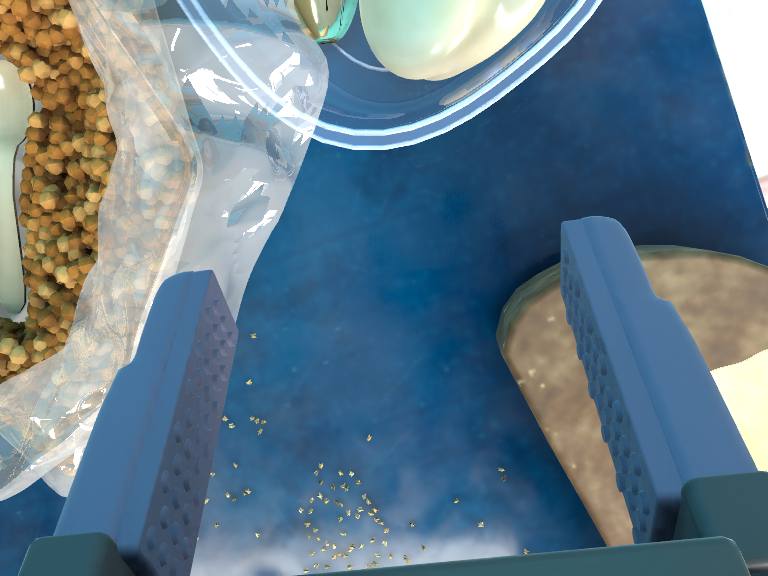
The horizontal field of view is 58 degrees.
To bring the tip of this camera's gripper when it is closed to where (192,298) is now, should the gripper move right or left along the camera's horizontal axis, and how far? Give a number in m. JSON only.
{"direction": "left", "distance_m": 0.034}

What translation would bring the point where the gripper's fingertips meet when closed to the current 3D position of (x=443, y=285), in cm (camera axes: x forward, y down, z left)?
(13.8, 0.1, -2.2)

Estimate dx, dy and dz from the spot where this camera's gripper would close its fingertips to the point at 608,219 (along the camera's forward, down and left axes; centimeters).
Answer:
(-1.1, -1.0, -3.7)

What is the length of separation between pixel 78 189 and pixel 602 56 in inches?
7.89

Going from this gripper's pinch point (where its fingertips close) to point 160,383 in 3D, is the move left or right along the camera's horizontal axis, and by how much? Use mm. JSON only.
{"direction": "left", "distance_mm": 35}

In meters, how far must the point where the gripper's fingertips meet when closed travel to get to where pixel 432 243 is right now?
0.139

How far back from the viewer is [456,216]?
0.265 meters

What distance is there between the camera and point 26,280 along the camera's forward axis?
10.94 inches

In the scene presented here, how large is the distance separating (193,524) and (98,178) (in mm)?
192

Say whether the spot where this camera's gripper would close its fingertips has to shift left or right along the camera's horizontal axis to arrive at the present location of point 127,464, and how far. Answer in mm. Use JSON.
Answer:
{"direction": "left", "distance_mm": 36}

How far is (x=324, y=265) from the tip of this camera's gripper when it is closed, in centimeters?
14.4

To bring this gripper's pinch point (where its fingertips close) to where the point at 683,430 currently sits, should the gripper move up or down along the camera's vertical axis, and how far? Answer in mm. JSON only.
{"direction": "down", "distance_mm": 19}

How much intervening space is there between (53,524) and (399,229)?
0.631 ft

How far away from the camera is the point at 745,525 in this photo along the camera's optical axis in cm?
7.5

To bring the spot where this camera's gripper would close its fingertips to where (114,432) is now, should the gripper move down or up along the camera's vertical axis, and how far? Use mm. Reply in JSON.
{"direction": "down", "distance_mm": 22}

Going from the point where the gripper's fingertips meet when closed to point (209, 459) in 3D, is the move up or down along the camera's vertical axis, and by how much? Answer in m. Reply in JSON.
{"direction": "down", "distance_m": 0.030}

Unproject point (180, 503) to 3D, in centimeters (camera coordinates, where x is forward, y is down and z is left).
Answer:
(9.9, 3.1, 2.9)

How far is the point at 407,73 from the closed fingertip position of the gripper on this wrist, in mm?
120

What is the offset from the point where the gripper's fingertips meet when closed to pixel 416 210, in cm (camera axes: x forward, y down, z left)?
(13.6, -2.8, -1.1)

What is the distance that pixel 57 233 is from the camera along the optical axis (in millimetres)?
266
